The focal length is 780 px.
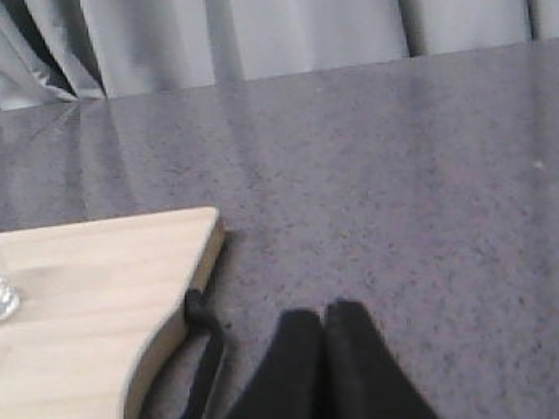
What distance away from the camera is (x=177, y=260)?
1.264ft

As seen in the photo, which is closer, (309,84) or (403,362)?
(403,362)

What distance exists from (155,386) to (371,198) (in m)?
0.177

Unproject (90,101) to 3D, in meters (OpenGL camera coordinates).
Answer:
(-0.180, 0.103, -0.760)

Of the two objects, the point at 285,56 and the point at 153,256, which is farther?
the point at 285,56

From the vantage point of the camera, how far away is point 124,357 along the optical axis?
31.9 centimetres

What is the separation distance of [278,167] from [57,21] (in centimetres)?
32.5

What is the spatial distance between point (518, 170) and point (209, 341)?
21.6 centimetres

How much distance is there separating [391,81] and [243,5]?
176 mm

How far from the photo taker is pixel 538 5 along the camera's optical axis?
2.231 ft

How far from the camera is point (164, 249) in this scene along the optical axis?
39.9 centimetres

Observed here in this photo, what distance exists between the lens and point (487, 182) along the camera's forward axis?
1.439 ft

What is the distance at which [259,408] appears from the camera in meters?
0.087

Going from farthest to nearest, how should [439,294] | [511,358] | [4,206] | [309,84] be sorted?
[309,84] > [4,206] > [439,294] > [511,358]

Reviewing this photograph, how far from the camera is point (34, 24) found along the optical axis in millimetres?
742

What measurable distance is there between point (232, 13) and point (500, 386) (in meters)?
0.535

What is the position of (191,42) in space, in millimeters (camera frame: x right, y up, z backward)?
(-84, 161, -753)

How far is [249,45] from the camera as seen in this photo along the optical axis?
747 mm

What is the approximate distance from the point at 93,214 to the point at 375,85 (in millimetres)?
261

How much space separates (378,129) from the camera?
549 mm

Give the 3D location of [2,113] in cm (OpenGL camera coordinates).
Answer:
(-26.8, 9.4, -78.0)

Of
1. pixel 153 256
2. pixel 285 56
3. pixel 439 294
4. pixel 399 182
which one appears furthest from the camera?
pixel 285 56

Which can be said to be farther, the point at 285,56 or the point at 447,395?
the point at 285,56
